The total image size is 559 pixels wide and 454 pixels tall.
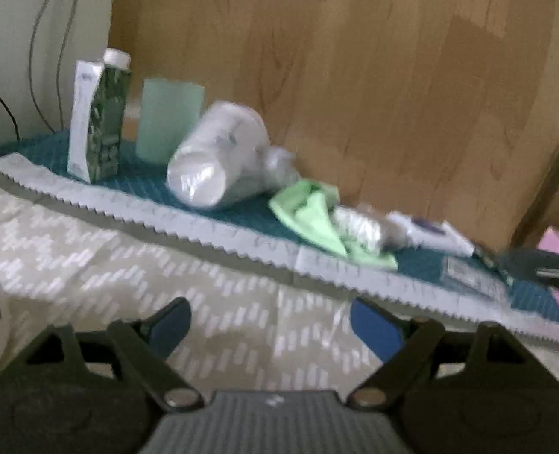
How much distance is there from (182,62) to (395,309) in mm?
412

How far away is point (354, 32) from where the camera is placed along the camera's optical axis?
0.351 metres

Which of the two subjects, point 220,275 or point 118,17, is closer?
point 220,275

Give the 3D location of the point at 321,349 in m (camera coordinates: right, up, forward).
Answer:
(0.024, -0.071, 0.173)

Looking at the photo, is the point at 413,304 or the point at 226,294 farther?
the point at 413,304

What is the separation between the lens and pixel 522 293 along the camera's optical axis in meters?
0.309

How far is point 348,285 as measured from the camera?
236 millimetres

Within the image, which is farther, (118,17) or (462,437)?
(118,17)

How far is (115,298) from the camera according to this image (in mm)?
161

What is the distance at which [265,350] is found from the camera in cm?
16.2

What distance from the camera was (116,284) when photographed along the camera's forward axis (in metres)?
0.170

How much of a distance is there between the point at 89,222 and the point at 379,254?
25.3 centimetres

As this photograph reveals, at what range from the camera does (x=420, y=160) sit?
0.418 m

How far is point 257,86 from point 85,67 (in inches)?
9.38

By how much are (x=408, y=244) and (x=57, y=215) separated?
340mm

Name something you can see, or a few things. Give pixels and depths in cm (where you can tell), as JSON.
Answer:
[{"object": "light green cloth", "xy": [311, 216], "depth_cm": 30.0}, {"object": "clear-wrapped pack", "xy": [362, 224]}, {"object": "teal mat", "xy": [140, 184], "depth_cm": 28.9}, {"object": "pale green cup", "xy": [168, 118], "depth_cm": 33.5}, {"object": "white wipes pack", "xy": [430, 231], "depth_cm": 36.2}, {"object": "plastic-wrapped white roll", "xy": [217, 156], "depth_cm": 26.0}]

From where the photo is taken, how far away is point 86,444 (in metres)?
0.040

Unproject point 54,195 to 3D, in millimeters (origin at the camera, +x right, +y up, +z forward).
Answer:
(-199, 28, 229)
